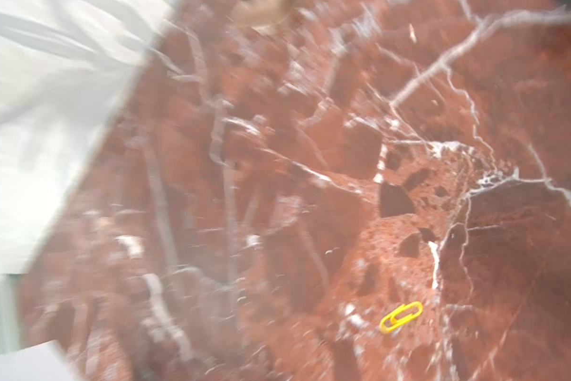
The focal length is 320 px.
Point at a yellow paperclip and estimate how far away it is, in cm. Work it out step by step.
Location: (391, 319)
Edges: (379, 327), (422, 305)
Span in pixels = √((422 - 379)² + (327 - 305)²) = 48 px
Actual span ≈ 3.0 cm
Distance = focal length · actual span / span in pixels = 320 · 3.0 / 48 = 20.0 cm
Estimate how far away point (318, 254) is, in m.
0.24
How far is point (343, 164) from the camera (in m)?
0.25
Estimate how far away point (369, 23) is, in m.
0.27
